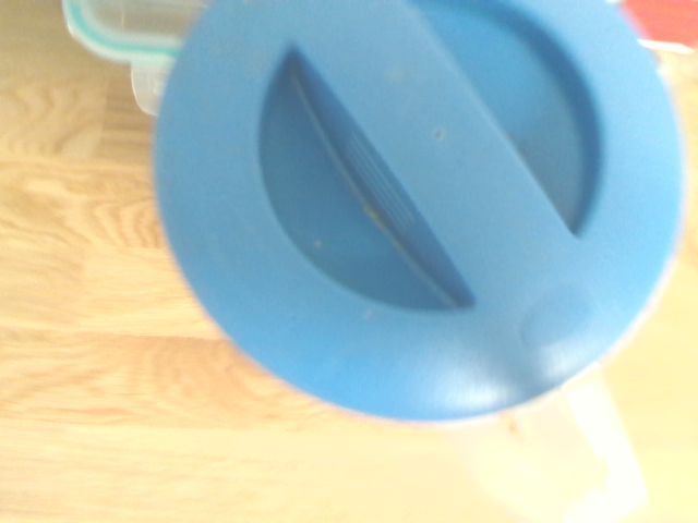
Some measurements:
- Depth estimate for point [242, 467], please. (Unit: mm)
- 369 millimeters.
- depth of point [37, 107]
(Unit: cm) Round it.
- 39 centimeters.
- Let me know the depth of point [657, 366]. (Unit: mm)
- 398 millimeters.
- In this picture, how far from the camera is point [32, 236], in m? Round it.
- 0.38 meters.
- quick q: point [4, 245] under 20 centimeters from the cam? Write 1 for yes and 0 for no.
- 0
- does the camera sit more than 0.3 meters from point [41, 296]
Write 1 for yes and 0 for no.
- 1
